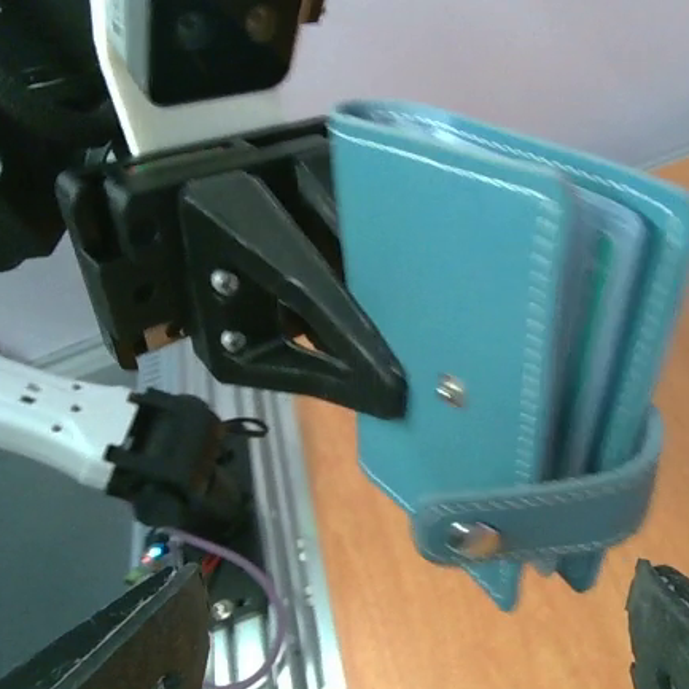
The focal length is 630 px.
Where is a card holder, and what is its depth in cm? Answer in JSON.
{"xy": [467, 226], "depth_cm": 10.9}
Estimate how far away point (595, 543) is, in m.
0.120
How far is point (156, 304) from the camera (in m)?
0.189
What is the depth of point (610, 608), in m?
0.441
